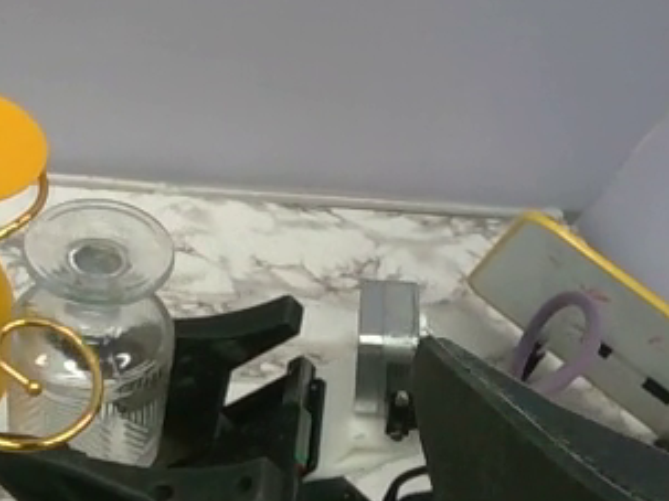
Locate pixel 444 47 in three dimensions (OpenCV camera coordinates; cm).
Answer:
(10.5, -19.8, 87.1)

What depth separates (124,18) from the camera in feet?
2.372

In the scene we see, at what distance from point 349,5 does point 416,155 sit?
0.781 feet

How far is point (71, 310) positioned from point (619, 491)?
0.260 metres

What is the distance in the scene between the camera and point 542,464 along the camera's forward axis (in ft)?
0.330

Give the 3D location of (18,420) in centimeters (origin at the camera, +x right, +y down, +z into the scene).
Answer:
(-12.4, 6.7, 32.7)

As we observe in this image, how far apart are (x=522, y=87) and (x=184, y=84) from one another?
367 mm

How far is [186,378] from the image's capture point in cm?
39.7

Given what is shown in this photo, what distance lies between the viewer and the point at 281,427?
1.141ft

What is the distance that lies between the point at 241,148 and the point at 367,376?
593 mm

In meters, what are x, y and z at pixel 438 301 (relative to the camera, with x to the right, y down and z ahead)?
(0.105, 0.053, 0.936)

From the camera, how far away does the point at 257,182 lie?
941 mm

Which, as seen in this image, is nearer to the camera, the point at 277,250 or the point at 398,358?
the point at 398,358

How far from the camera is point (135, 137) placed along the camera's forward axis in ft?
2.734

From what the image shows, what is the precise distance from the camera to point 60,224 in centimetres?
31.1

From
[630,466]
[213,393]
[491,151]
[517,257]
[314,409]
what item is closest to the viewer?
[630,466]

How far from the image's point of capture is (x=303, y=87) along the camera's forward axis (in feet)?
2.799

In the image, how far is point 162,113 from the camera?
821 mm

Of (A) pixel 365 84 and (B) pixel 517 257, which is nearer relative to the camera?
(B) pixel 517 257

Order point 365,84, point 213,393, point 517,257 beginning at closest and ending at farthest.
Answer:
point 213,393, point 517,257, point 365,84

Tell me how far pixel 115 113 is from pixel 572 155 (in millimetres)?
557

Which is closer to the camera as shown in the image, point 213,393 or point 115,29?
point 213,393

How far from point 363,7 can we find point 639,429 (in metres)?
0.504
